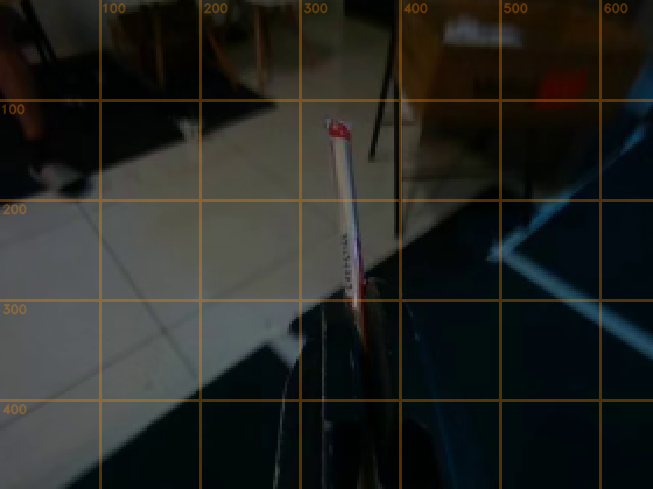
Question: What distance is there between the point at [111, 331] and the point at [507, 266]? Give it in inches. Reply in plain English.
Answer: Roughly 39.0 inches.

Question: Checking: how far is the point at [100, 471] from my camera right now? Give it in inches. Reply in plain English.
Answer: About 30.4 inches from the camera.

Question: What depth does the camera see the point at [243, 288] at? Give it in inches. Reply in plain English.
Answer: The point at [243, 288] sits about 41.7 inches away.

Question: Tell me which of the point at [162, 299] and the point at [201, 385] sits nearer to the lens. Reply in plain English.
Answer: The point at [201, 385] is in front.

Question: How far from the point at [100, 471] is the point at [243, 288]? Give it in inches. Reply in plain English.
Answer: They're about 18.5 inches apart.

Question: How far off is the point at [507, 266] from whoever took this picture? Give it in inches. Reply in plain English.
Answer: It's 42.9 inches away.

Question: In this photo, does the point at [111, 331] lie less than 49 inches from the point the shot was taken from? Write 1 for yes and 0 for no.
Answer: 1

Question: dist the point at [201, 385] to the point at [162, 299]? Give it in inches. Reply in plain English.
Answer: 10.4 inches or so.

